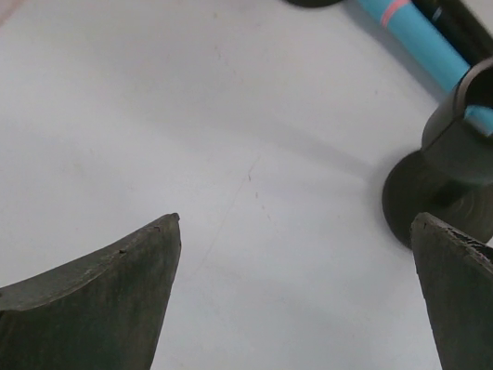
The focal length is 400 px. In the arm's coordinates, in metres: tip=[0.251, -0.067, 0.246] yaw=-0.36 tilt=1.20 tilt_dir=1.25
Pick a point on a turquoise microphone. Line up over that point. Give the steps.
Turquoise microphone: pixel (408, 26)
Spot straight below the gripper: (325, 278)
Gap right in the picture ≈ 0.096 m
Gap up in the picture ≈ 0.251 m
Picture right, in the arm's axes = (cos(yaw), sin(yaw)) = (cos(-0.36), sin(-0.36)) = (0.936, -0.352)
Picture up, in the arm's axes = (-sin(yaw), cos(yaw)) = (0.352, 0.936)
Move = gap right · picture right + gap up · picture up = 0.096 · (0.936, -0.352) + 0.251 · (0.352, 0.936) = (0.178, 0.201) m
New position = tip + move = (0.251, -0.067) + (0.178, 0.201) = (0.429, 0.134) m
Length of the move = √(0.178² + 0.201²) = 0.268 m
Lined up before moving (within 0.02 m)? 0.268 ≥ 0.02, so no
